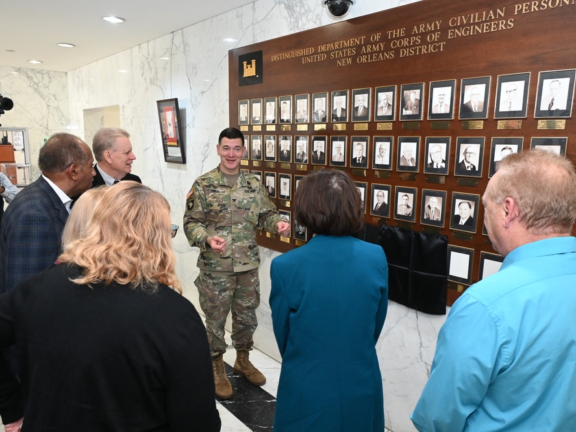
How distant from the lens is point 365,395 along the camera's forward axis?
148 centimetres

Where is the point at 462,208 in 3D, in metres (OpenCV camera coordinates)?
(0.88, -0.04, 2.06)

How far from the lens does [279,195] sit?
10.2ft

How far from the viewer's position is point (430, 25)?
6.84 feet

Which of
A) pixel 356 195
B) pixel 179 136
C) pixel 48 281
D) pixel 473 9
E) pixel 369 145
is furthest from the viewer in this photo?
pixel 179 136

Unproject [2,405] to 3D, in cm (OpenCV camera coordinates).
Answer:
(-94, 62, 128)

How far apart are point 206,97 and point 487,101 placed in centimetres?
257

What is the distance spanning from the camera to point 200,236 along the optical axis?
2.60 meters

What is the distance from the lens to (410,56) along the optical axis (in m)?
2.19

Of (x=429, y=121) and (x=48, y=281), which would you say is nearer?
(x=48, y=281)

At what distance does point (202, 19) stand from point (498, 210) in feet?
11.2

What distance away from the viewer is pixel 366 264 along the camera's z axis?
1472 millimetres

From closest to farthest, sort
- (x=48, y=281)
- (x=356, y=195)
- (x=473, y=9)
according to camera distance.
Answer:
(x=48, y=281), (x=356, y=195), (x=473, y=9)

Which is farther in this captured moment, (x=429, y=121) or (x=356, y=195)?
(x=429, y=121)

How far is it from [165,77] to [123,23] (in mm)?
666

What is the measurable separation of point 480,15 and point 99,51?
471 centimetres

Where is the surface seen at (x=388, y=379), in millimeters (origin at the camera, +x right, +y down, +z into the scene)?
(628, 1020, 2511)

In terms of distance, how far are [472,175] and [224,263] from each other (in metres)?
1.69

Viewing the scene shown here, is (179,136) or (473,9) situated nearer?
(473,9)

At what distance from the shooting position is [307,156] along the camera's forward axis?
283cm

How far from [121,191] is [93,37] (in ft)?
13.5

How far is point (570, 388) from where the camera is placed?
3.23ft

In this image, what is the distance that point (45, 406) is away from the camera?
0.97 m
